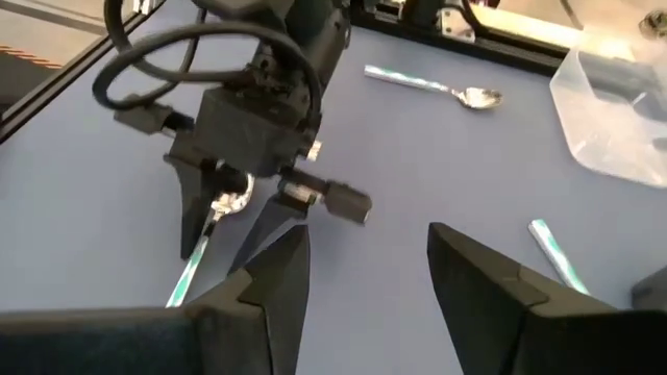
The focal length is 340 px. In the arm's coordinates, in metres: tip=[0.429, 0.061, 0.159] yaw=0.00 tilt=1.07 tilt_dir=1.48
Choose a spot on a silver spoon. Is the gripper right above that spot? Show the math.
Silver spoon: at (475, 98)
Where the gripper would land: (310, 368)
Error right in the picture ≈ 0.194 m
Error up in the picture ≈ 0.311 m
Picture right, in the arm's axes = (cos(yaw), sin(yaw)) = (cos(0.00), sin(0.00)) = (1.000, 0.000)
Picture up, in the arm's axes = (-sin(yaw), cos(yaw)) = (0.000, 1.000)
Move = error right × picture right + error up × picture up = 0.194 × (1.000, 0.000) + 0.311 × (0.000, 1.000) = (0.194, 0.311) m
New position = tip + move = (0.429, 0.061) + (0.194, 0.311) = (0.623, 0.372) m
Distance to move = √(0.194² + 0.311²) = 0.367 m
Lined up (within 0.02 m)? 0.367 ≥ 0.02, so no
